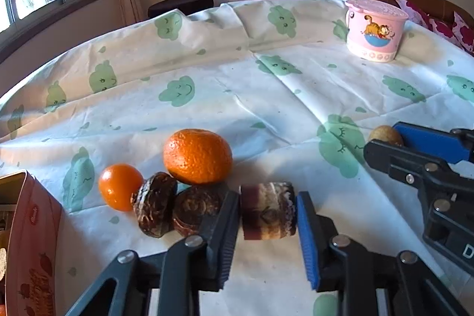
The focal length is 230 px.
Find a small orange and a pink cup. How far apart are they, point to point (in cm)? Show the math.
Small orange: at (196, 157), depth ~ 13.2 cm
Pink cup: at (376, 24), depth ~ 26.7 cm
Offset across the image ~ 26.5 cm
Depth offset = 26.7 - 13.2 = 13.5 cm
Straight-line distance = sqrt(offset across the image**2 + depth offset**2) = sqrt(26.5**2 + 13.5**2) = 29.7 cm
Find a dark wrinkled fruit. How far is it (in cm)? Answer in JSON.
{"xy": [194, 202], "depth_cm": 12.4}
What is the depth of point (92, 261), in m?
0.106
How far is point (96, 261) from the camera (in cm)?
10.6
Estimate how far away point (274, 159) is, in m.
0.171
